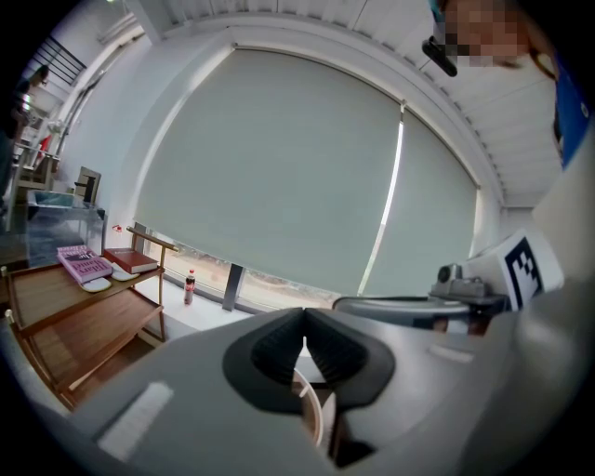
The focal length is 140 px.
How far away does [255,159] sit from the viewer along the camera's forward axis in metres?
0.746

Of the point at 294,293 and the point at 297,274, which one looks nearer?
the point at 297,274

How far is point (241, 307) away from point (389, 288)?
1.102 metres

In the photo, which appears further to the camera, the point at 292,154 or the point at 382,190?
the point at 382,190

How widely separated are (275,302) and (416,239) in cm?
122.5

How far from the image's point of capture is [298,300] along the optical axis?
40.74 inches

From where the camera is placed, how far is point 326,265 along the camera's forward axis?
852 millimetres

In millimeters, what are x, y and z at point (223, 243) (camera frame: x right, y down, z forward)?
(-457, 33, 754)

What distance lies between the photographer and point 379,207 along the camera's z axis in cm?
88.3

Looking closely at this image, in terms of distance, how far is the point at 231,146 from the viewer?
28.28 inches

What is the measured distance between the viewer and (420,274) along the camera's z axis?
991 mm

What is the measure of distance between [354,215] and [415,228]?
57.8cm

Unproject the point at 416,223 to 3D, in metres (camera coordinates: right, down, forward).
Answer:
(0.927, -0.112, 0.944)

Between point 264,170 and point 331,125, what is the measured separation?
1.858 feet

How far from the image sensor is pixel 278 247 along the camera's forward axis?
0.801 m

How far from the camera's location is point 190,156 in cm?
67.9

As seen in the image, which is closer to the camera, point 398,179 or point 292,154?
point 292,154

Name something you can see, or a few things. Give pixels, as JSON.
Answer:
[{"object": "pink book", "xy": [84, 262]}, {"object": "red book", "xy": [129, 260]}]
